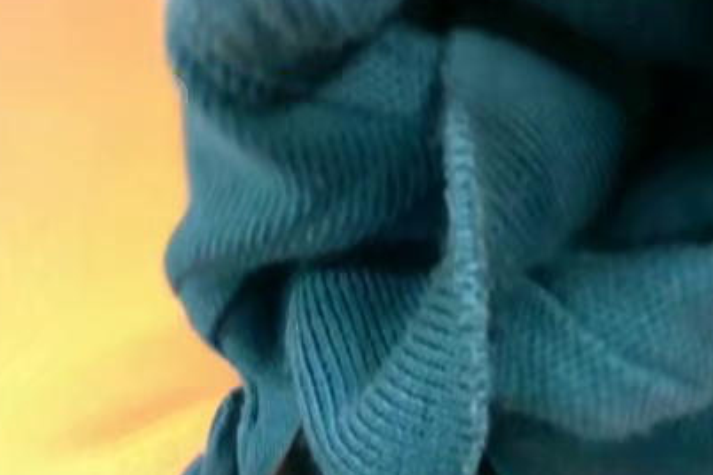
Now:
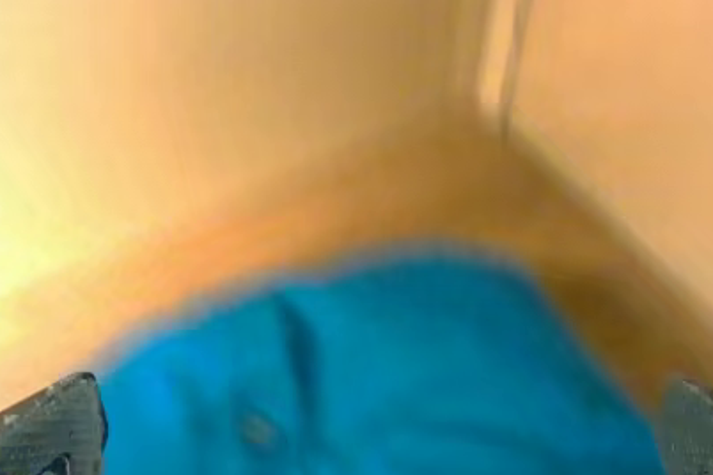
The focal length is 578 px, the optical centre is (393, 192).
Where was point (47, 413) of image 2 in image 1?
on the gripper
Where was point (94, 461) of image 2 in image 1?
on the gripper
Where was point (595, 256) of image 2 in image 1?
out of view
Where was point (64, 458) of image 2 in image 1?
on the gripper
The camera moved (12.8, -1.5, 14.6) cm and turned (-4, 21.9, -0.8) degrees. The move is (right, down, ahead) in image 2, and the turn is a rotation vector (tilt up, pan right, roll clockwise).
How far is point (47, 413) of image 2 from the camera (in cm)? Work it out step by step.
Same point in image 1: it moves with the camera, so can't triangulate
Depth by eye: about 7.8 cm
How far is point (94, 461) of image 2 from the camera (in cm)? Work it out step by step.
Same point in image 1: it moves with the camera, so can't triangulate
Depth by eye: about 9.1 cm
